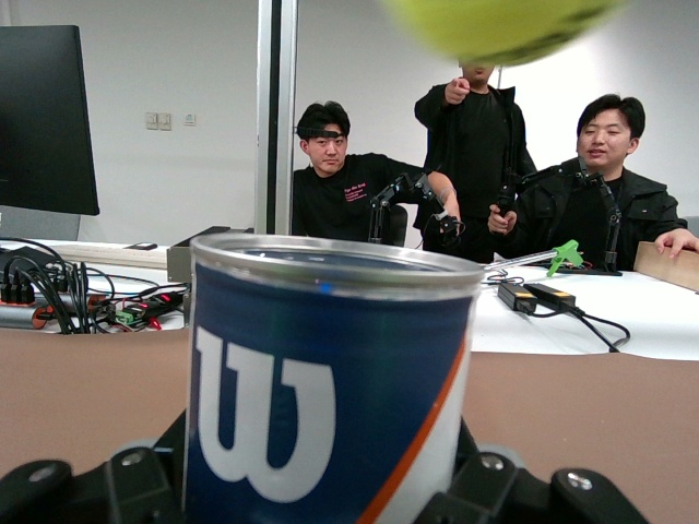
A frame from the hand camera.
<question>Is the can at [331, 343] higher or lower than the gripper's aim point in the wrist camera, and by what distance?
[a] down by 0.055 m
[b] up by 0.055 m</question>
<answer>b</answer>
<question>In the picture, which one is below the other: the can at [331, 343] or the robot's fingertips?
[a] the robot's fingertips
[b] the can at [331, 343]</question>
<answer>a</answer>
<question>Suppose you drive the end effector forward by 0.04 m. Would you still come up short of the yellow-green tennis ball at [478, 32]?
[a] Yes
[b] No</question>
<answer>a</answer>
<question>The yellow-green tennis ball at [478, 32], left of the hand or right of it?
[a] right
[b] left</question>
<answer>a</answer>
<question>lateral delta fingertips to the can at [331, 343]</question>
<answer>right by 0.006 m</answer>
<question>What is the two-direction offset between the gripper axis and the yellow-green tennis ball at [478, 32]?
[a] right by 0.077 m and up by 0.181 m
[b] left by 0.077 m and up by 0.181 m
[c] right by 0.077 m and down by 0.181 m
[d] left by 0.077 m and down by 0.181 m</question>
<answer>a</answer>
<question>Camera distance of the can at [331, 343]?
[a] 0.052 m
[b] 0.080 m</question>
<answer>b</answer>
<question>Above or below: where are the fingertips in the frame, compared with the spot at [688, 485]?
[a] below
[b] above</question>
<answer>b</answer>
